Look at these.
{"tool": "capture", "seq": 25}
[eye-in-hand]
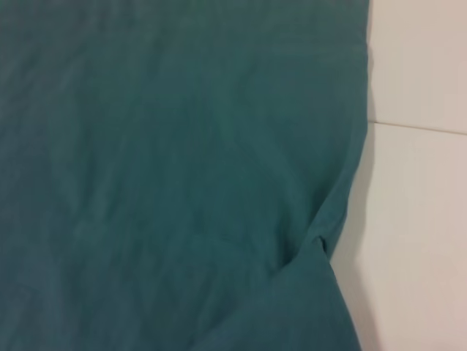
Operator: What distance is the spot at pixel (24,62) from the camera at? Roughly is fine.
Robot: 14 in
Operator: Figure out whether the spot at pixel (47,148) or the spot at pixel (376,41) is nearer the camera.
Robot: The spot at pixel (47,148)
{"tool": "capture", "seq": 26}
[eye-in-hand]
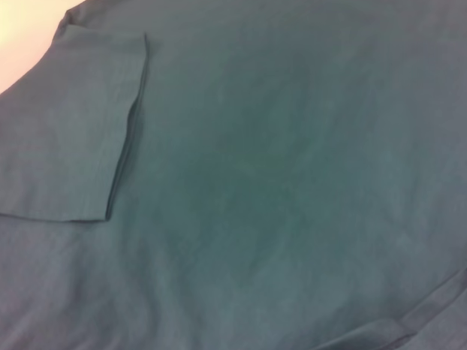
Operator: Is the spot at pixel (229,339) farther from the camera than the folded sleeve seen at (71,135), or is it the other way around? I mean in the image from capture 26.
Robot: The folded sleeve seen at (71,135)
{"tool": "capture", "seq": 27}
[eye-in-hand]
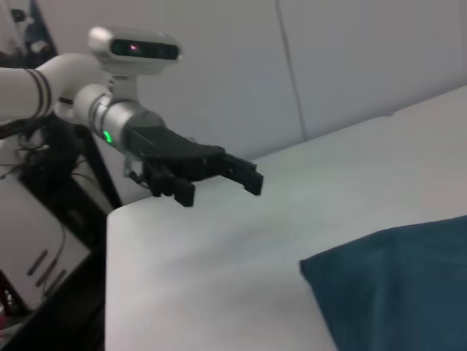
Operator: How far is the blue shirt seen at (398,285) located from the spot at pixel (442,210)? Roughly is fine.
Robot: 6 in
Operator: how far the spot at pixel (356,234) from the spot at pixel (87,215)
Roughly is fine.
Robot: 60 in
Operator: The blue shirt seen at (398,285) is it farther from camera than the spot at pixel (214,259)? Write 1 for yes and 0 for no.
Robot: 0
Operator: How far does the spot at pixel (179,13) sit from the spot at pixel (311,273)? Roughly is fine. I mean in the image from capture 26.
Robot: 11 in
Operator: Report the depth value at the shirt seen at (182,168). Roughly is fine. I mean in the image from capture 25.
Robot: 11 in
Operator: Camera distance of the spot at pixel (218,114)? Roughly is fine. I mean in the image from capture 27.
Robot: 34 in
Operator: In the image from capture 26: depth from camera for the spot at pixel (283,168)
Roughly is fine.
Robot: 13 in
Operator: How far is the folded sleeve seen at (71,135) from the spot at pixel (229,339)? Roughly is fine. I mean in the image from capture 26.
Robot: 8 in
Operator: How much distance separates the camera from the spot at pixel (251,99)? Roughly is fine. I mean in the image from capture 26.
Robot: 15 in
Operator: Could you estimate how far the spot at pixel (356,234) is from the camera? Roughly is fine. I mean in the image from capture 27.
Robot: 23 in
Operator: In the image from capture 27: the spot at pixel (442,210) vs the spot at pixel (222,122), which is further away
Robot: The spot at pixel (222,122)
